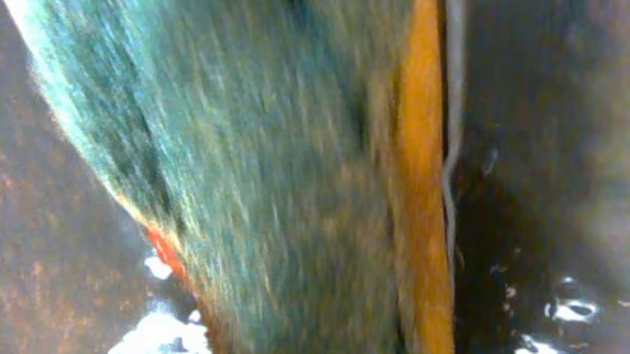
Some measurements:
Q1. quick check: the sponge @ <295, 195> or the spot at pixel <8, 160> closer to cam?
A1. When the sponge @ <295, 195> and the spot at pixel <8, 160> are compared by distance to the camera, the closer is the sponge @ <295, 195>.

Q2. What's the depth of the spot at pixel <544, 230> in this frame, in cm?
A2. The spot at pixel <544, 230> is at a depth of 8.2 cm.

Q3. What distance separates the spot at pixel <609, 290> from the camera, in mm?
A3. The spot at pixel <609, 290> sits 83 mm from the camera.

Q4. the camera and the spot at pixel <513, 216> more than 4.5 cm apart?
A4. yes

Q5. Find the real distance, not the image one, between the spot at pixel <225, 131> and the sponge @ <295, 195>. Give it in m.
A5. Between the spot at pixel <225, 131> and the sponge @ <295, 195>, the distance is 0.012 m.

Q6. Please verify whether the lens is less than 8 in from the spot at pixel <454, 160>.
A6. yes

